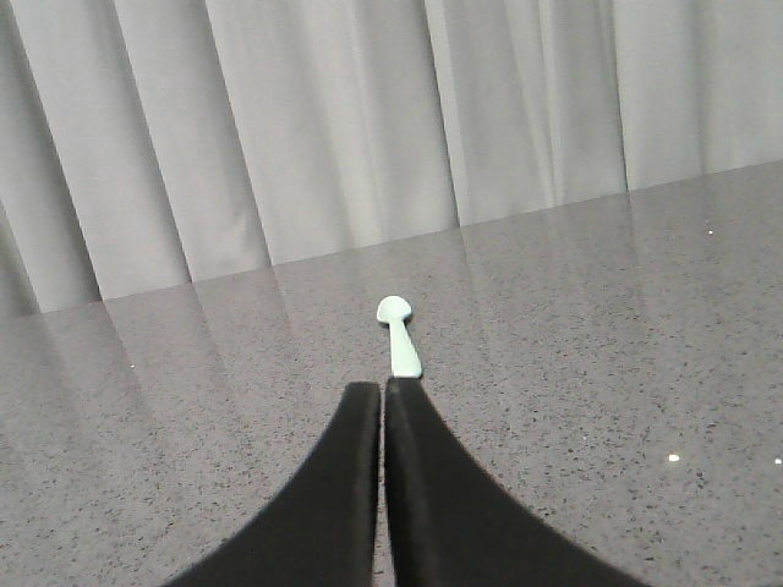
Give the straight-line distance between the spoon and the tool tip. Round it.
approximately 44 centimeters
